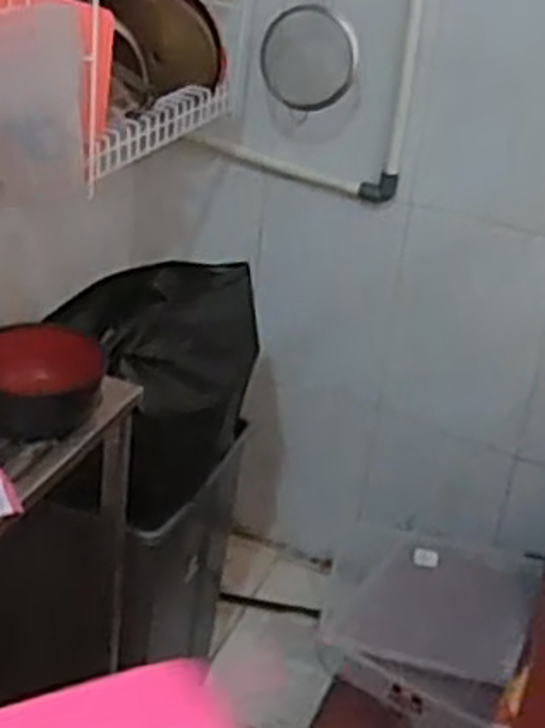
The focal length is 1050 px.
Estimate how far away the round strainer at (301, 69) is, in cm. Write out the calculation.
Opposite edges: (305, 3), (305, 115)
Physical size ≈ 17.7 cm
Size in pixels = 115 − 3 = 112 px
Depth = focal length × physical size / size in pixels = 1050 × 17.7 / 112 = 165.9 cm
